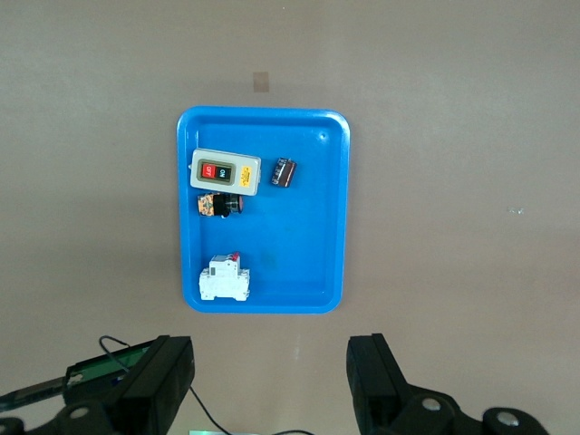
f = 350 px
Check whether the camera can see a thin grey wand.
No.
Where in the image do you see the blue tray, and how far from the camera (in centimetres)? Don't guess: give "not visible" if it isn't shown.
(318, 227), 59.4 centimetres
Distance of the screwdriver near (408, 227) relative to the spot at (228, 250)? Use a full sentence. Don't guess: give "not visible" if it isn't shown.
not visible
